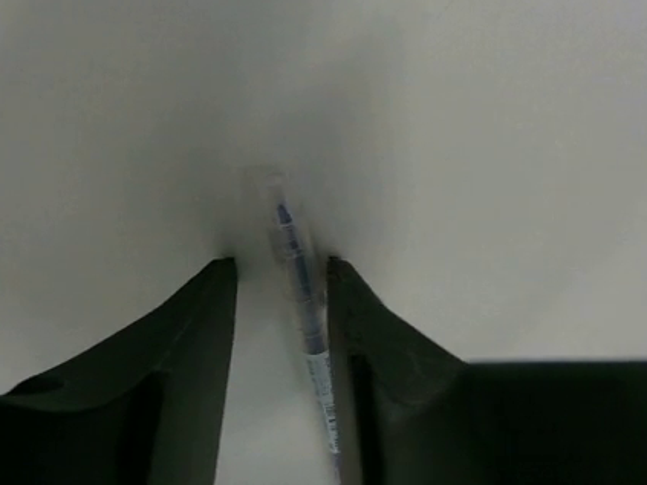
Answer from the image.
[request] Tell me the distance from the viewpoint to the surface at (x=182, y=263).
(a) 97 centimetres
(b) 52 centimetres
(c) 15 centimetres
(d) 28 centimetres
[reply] c
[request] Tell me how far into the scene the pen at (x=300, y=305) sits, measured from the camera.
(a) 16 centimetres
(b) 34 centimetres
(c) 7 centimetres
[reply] a
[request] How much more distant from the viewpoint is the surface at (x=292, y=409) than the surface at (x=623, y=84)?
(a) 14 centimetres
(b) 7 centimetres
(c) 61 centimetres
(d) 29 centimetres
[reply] b
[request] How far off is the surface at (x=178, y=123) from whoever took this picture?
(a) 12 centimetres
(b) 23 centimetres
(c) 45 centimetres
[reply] a
